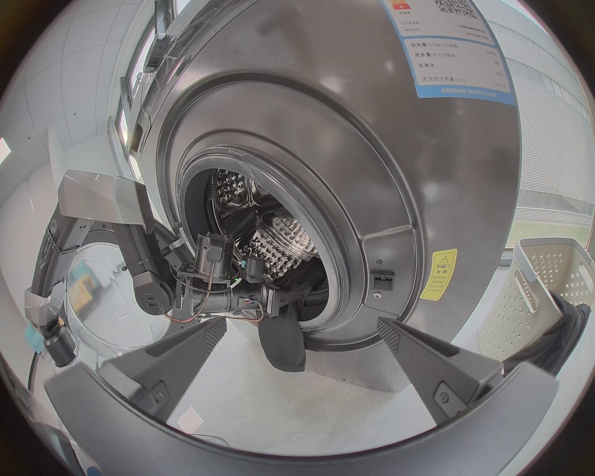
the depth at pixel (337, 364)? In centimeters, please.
29.6 cm

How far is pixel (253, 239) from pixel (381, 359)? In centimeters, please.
51.2 cm

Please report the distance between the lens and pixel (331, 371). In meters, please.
0.346 m

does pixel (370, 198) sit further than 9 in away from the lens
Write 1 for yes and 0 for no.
0

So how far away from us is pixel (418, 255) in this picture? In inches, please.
4.1 in

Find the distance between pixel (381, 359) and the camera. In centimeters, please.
20.7 cm

